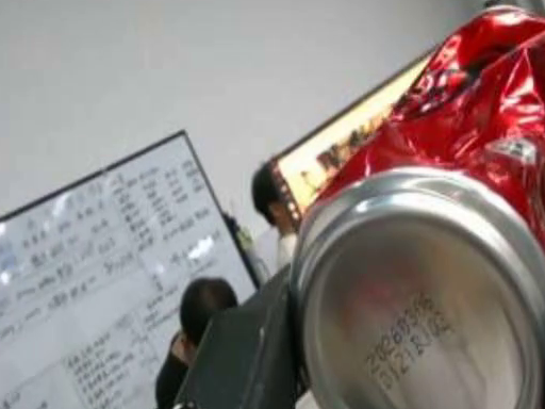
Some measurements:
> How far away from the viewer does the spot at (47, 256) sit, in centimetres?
approx. 249.1 cm
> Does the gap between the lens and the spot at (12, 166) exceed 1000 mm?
yes
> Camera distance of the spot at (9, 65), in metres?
approx. 2.694 m
